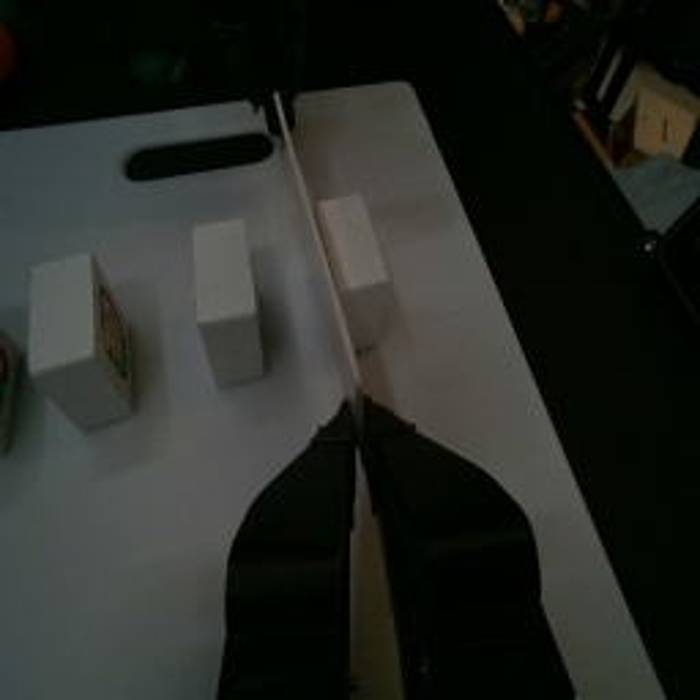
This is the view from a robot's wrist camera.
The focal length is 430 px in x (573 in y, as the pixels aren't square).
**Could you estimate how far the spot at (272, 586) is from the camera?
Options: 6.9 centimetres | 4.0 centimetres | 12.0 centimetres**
6.9 centimetres

